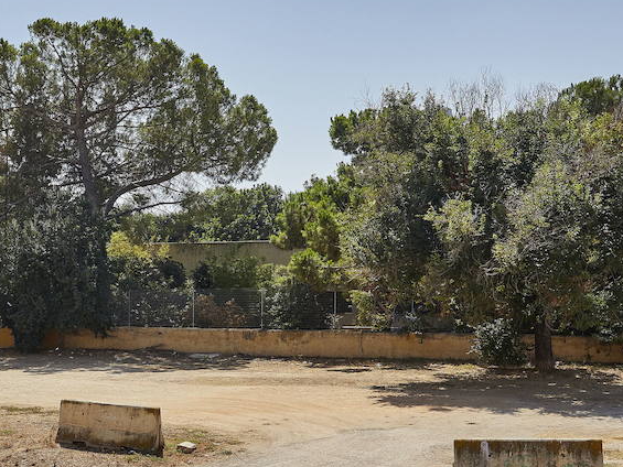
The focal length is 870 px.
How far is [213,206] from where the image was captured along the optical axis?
1481 inches

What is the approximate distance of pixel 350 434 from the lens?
1462 cm

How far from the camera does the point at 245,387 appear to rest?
70.1 ft

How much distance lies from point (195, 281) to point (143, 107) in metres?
7.52

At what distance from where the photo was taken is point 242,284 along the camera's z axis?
36.4m

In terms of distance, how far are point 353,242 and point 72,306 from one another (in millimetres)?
12523

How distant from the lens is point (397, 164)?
22.4 m

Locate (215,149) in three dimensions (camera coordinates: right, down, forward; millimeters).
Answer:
(-4018, -3485, 36324)

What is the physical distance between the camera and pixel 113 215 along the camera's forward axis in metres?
35.6

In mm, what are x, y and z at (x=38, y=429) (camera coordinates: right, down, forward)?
(-4471, 3207, 13570)

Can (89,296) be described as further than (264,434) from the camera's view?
Yes

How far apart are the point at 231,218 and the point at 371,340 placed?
1982 cm

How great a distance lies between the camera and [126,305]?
31276 mm

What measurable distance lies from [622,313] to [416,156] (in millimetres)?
7419

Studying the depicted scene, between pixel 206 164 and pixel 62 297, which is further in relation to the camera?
pixel 206 164

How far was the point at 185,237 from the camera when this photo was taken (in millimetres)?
38498

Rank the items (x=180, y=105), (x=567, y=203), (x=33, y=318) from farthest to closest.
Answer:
1. (x=180, y=105)
2. (x=33, y=318)
3. (x=567, y=203)

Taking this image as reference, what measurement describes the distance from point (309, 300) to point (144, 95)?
1218 centimetres

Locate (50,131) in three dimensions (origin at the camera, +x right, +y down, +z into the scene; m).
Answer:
(-10.60, -4.21, 34.61)

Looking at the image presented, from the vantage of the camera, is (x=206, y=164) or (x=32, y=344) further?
(x=206, y=164)

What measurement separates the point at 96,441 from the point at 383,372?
13385mm

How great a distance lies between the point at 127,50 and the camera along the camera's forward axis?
34.8 metres

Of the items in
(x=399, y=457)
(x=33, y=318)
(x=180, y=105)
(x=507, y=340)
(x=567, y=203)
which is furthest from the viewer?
(x=180, y=105)
